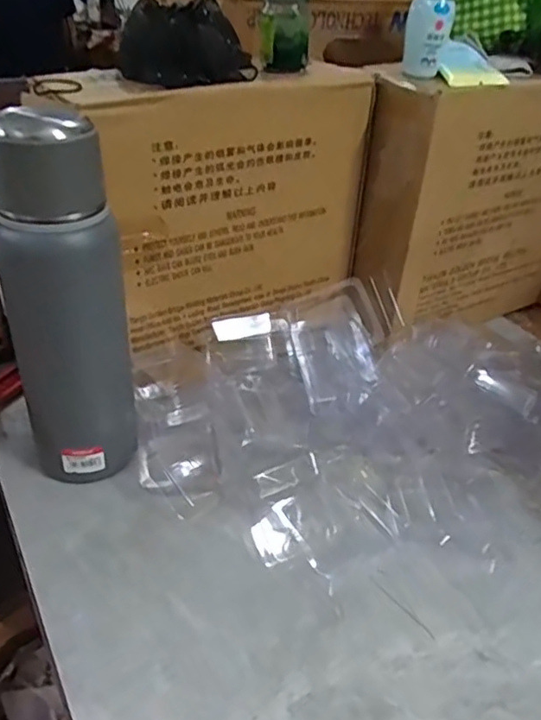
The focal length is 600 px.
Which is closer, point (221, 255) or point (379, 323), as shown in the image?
point (221, 255)

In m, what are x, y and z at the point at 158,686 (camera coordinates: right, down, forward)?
(-0.068, 0.199, 0.359)

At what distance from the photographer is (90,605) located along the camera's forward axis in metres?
0.398

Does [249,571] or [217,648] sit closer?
[217,648]

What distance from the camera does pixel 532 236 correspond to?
71.9 cm

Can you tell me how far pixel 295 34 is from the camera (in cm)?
53.9

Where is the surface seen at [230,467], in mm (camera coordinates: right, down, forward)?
(-34, 91, 506)

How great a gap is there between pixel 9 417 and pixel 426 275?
1.435 ft

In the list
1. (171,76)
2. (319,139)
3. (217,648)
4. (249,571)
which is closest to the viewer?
(217,648)

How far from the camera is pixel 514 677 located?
14.92 inches

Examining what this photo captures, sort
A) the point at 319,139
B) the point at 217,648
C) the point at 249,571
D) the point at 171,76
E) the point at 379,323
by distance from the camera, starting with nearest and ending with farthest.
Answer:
the point at 217,648 → the point at 249,571 → the point at 171,76 → the point at 319,139 → the point at 379,323

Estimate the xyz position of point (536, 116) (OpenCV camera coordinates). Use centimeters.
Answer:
(26.1, -23.9, 60.5)

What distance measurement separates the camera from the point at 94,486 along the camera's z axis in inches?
19.26

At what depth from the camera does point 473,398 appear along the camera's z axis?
0.559 metres

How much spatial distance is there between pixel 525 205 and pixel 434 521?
39.1 centimetres

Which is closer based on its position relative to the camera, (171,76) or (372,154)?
(171,76)

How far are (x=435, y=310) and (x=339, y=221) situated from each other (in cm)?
15.7

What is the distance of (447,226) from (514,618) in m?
0.370

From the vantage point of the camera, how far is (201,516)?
47.3 cm

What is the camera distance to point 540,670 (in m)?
0.384

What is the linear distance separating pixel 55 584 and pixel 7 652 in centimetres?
31.3

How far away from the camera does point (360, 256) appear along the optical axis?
2.172 feet

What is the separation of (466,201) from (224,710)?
503 mm
